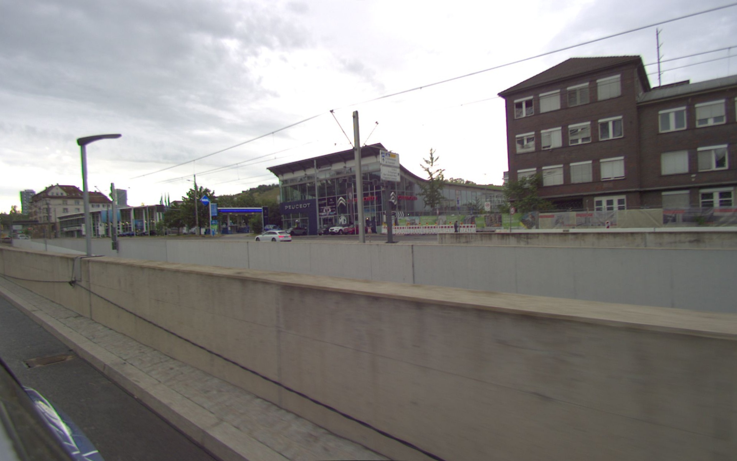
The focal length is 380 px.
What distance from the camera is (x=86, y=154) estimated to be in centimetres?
673

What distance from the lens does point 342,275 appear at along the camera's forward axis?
15478 mm

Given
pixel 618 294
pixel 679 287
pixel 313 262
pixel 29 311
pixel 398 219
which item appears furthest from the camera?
pixel 398 219

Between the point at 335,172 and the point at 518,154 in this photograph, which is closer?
the point at 518,154

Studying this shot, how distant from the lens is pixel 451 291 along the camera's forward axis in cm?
1227

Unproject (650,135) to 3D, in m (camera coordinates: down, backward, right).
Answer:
(-8.58, -35.86, 26.91)

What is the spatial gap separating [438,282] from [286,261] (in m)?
8.03

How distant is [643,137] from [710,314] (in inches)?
1389

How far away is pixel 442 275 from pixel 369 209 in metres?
43.8

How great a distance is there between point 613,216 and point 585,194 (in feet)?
14.4

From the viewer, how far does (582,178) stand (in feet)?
127

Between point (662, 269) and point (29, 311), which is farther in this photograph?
point (662, 269)

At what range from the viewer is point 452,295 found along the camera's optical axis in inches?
483

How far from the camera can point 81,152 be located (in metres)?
6.69

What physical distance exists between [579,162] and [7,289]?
43308 mm

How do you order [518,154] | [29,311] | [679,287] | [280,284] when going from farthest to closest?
[518,154] > [280,284] > [679,287] > [29,311]

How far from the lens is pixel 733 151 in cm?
3230

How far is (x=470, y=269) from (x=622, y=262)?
13.0 ft

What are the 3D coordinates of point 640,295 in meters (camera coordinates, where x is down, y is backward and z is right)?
(1.52, -9.03, 6.56)

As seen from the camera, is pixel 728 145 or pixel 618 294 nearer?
pixel 618 294

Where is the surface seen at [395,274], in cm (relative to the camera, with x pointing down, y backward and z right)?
(158, -1371, 117)

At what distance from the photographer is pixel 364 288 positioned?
14.7m

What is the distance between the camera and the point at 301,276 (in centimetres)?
1719
